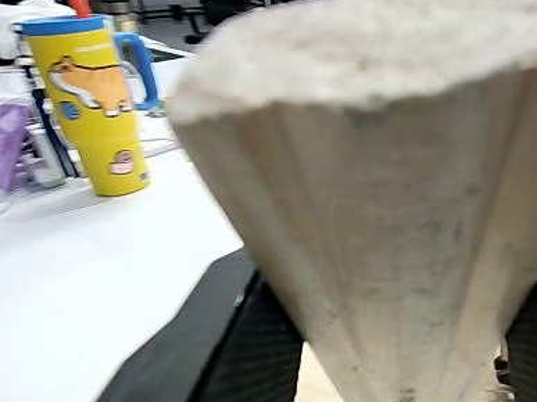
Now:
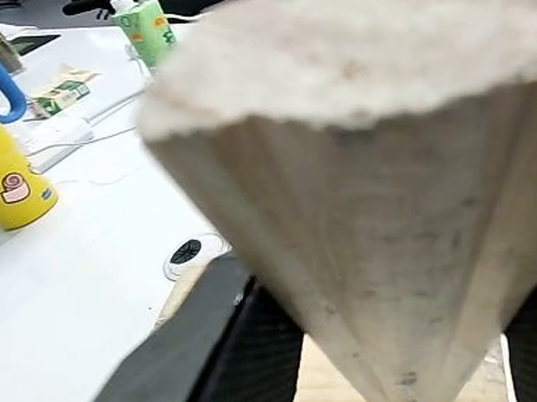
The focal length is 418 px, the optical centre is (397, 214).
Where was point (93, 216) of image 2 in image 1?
[174, 204]
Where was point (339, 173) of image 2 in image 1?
moved
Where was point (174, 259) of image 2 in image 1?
hidden
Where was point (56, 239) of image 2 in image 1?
[138, 212]
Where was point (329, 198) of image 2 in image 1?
moved
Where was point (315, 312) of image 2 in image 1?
on the gripper
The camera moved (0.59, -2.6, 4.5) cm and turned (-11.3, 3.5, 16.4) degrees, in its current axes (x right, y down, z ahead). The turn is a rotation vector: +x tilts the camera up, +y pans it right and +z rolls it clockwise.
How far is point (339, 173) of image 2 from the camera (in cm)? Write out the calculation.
Same point in image 1: it moved, so can't triangulate
Depth by eye ≈ 4.3 cm
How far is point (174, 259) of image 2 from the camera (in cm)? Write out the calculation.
Same point in image 1: hidden, so can't triangulate
Depth by eye ≈ 31.6 cm
